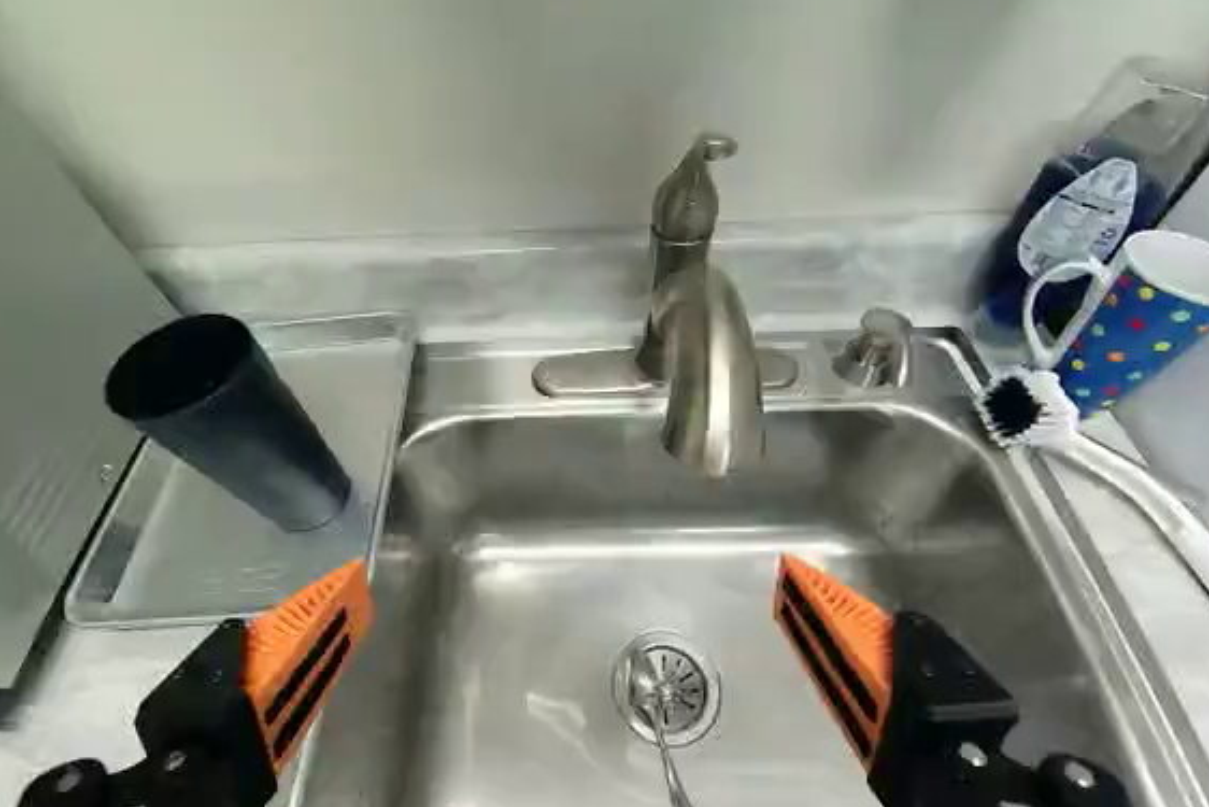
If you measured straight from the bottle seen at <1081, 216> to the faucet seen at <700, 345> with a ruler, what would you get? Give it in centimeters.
approx 40.0 cm
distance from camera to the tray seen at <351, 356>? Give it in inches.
Roughly 21.7 in from the viewpoint.
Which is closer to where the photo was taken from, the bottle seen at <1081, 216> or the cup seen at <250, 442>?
It's the cup.
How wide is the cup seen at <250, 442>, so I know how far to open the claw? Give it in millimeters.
Maybe 77 mm.
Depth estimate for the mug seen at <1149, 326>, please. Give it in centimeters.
I'd estimate 36.9 cm.
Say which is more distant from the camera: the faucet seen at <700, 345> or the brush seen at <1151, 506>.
The more distant is the brush.
